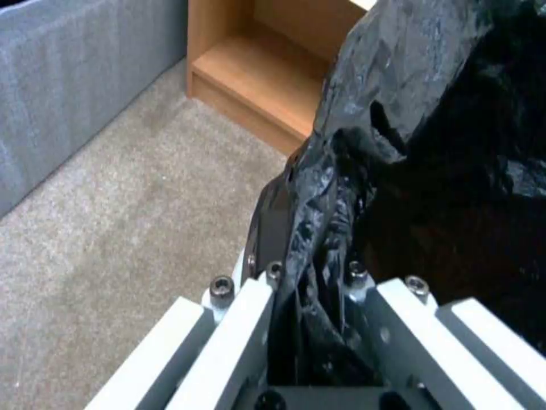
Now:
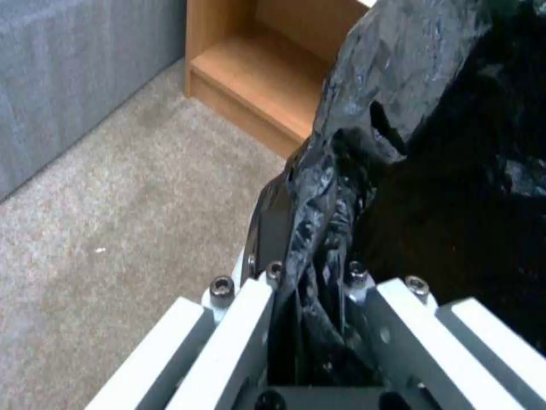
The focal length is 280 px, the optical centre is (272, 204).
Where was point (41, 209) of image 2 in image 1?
[56, 209]
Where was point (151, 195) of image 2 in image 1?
[158, 193]
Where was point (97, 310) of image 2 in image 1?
[112, 302]
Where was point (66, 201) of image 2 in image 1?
[78, 201]
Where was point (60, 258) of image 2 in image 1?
[75, 255]
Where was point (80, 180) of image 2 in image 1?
[90, 180]
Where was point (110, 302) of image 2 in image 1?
[124, 295]
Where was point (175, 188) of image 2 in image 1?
[181, 186]
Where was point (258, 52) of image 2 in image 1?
[257, 52]
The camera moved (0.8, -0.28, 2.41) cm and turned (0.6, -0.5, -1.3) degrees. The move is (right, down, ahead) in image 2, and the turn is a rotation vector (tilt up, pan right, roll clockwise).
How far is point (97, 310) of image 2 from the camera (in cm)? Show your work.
Match in image 1: (112, 302)
Lens distortion: small, but non-square pixels can throw off triangulation
Depth ≈ 36.6 cm
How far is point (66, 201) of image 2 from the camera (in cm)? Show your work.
Match in image 1: (78, 201)
Lens distortion: small
Corrected for the turn = (78, 201) rotated by (-0.6, 0.5, 1.3) degrees = (82, 200)
Shift in x = 82 − 66 = 16 px
Pixels from centre = 82 − 272 = -190 px
Depth = (focal length × move right − pixels from centre × move ahead) ÷ shift = (280 × 0.8 − (-190) × 2.41) ÷ 16 = (224 − (-457.9)) ÷ 16 = 681.9 ÷ 16 = 42.6 cm
